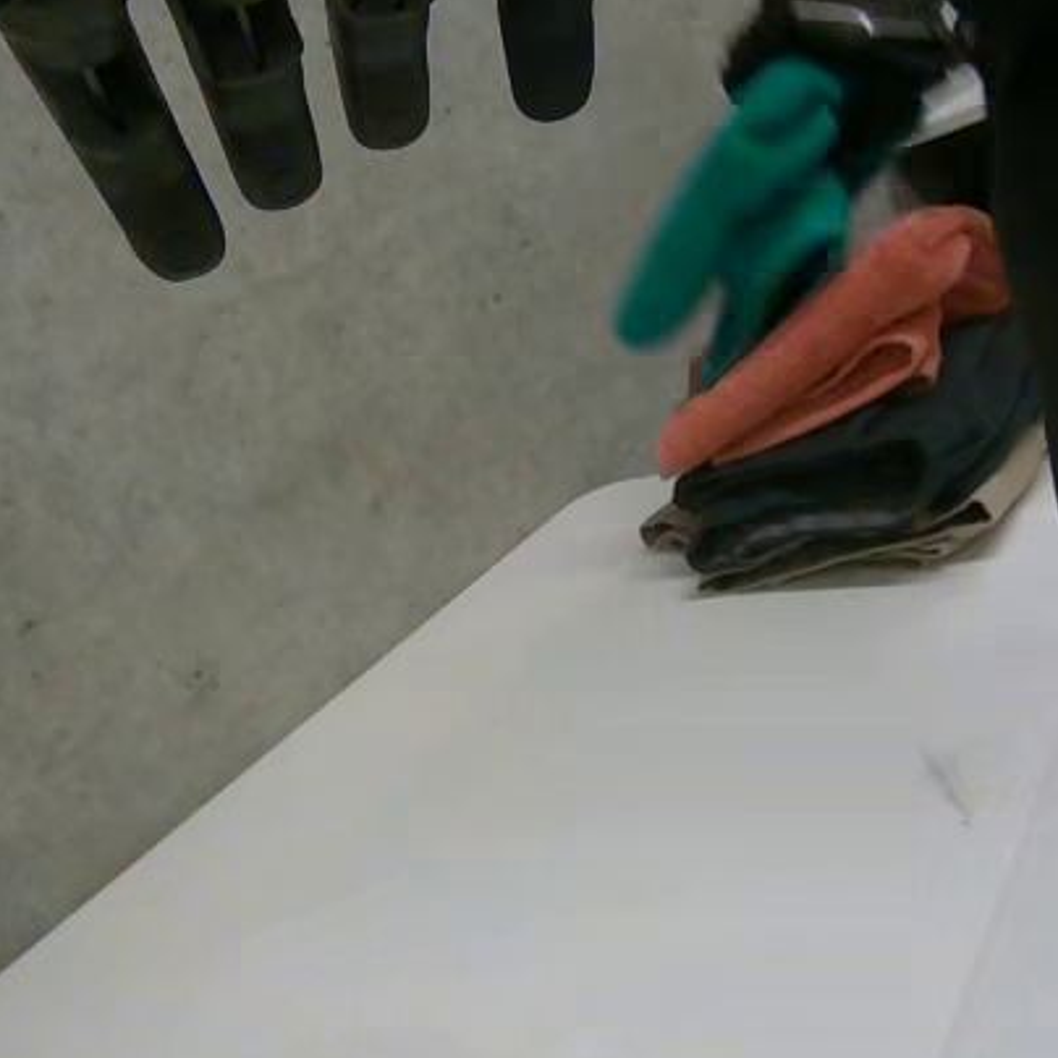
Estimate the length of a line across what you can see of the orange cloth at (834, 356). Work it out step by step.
Physical size ~ 6.7 cm
Endpoints: (795, 311), (874, 402)
Size in pixels = sqrt((874 - 795)**2 + (402 - 311)**2) = 121 px
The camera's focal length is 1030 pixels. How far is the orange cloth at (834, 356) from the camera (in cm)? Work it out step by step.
Distance from the camera = focal length * physical size / size in pixels = 1030 * 6.7 / 121 = 57.0 cm
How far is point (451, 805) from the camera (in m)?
0.56
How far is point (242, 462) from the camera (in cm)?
76.1
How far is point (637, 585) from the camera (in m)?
0.74
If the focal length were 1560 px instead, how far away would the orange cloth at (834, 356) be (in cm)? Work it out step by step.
Distance from the camera = focal length * physical size / size in pixels = 1560 * 6.7 / 121 = 86.4 cm
